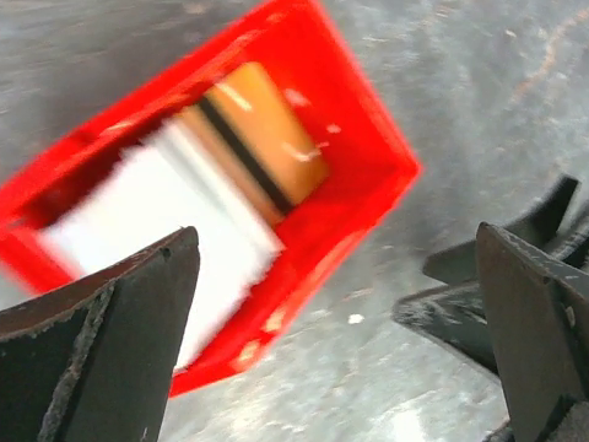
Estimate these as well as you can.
(1) gap between jaw tips and the red tray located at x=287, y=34? A rough figure will do. Tell me briefly.
Solution: That's about 14 cm.
